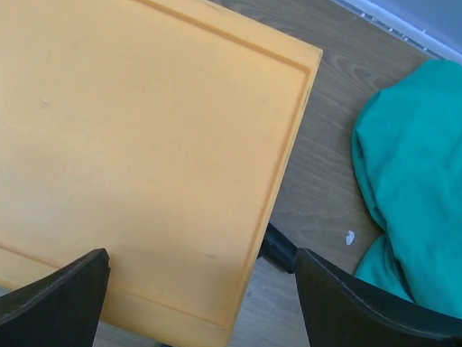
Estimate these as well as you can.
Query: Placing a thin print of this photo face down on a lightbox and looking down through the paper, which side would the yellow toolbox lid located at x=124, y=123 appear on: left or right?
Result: right
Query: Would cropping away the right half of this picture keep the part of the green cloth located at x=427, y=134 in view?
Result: no
